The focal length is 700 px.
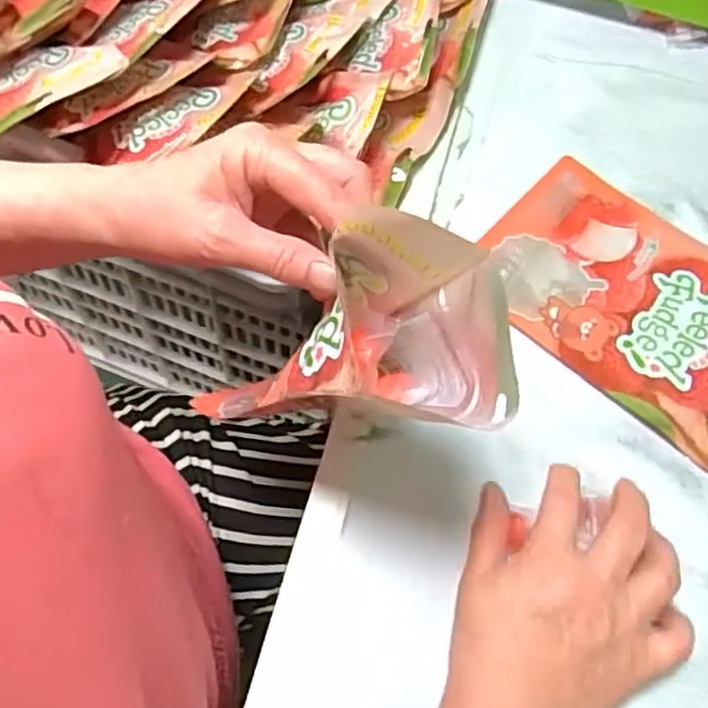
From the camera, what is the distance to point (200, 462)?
528 millimetres

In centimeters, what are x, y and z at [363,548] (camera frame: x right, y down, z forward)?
(0.5, 11.7, 44.3)

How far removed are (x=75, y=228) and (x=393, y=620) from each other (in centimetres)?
28.0

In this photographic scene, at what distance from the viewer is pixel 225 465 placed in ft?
1.762

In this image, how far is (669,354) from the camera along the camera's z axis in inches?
19.47

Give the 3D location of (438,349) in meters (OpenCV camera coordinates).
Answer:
(0.040, -0.003, 0.340)

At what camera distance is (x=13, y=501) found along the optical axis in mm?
223

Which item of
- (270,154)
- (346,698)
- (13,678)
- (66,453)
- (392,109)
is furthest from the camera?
(392,109)

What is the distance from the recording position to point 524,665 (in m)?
0.358

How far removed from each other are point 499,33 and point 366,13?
127mm

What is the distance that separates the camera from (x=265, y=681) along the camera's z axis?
412 mm

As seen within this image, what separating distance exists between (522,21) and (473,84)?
99 millimetres

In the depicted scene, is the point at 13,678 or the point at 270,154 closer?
the point at 13,678

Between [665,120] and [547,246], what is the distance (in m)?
0.167

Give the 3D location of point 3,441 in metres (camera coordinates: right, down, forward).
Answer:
(-0.114, 0.028, 0.226)

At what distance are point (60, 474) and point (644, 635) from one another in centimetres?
30.9

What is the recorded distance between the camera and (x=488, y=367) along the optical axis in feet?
1.002

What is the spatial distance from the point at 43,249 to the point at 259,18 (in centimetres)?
37.7

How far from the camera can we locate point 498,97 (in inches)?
23.51

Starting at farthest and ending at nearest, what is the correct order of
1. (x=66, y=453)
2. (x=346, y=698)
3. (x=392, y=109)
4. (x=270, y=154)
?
(x=392, y=109) > (x=346, y=698) > (x=270, y=154) > (x=66, y=453)

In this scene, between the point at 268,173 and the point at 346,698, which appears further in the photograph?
the point at 346,698

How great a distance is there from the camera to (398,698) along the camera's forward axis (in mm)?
401

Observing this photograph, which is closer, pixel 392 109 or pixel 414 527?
pixel 414 527
